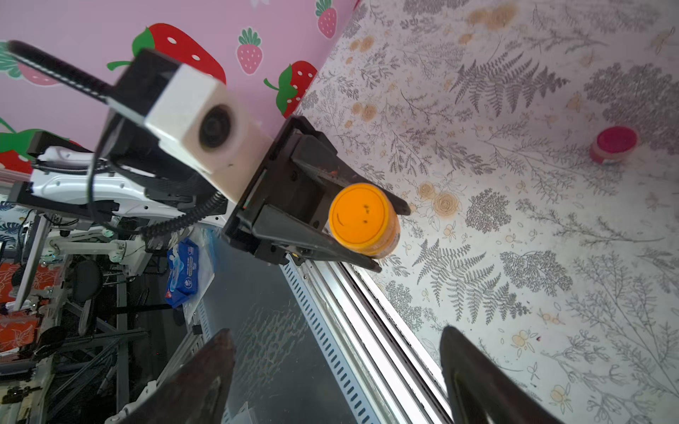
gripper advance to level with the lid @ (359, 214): 3.9 centimeters
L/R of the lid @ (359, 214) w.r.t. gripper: right
